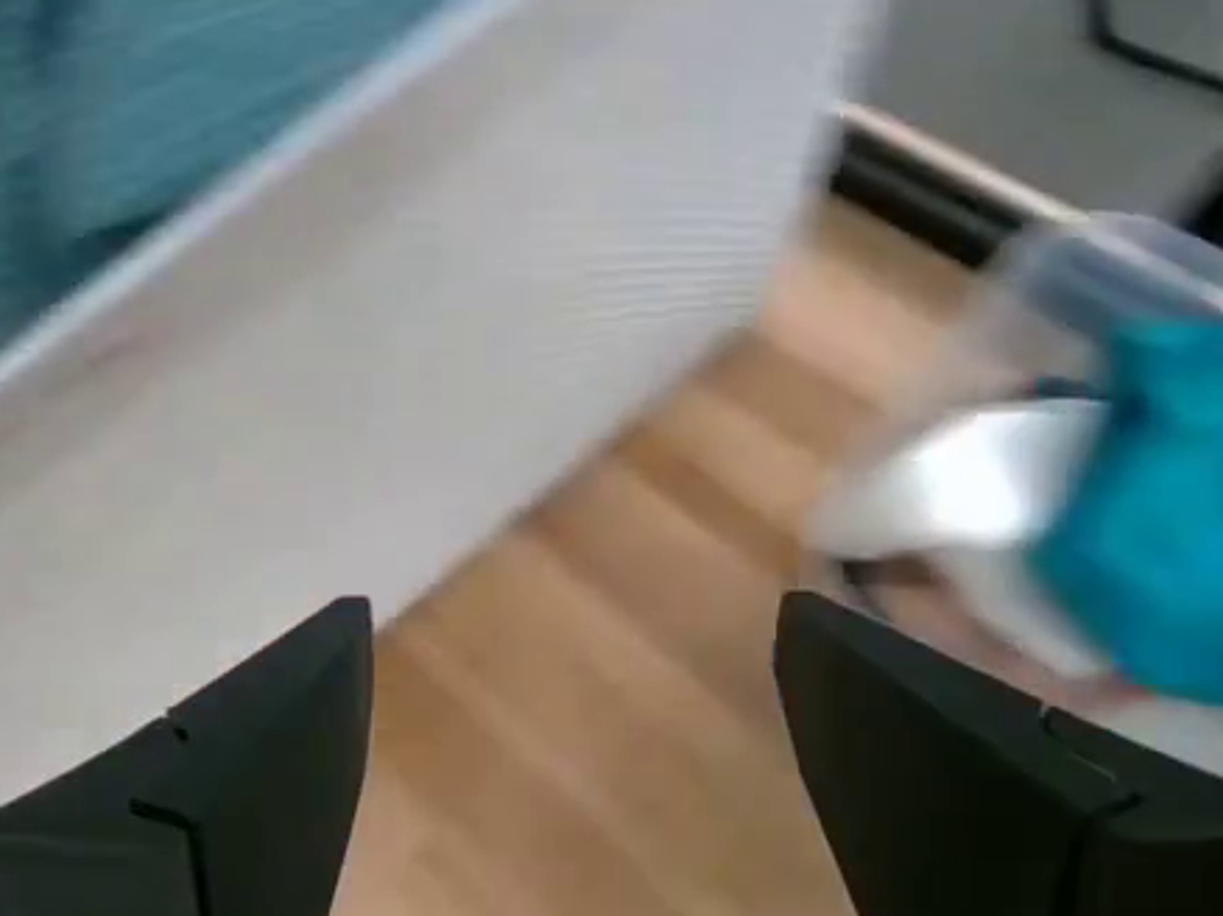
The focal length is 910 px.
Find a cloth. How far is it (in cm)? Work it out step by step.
Pixel: (1202, 554)
Opposite edges: (1203, 322), (1203, 699)
Size in the image = 699 - 322 = 377 px
True size ≈ 9.1 cm
Depth = focal length × true size / size in the image = 910 × 9.1 / 377 = 22.0 cm
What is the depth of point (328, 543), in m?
0.24
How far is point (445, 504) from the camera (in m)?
0.27
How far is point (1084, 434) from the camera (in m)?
0.23
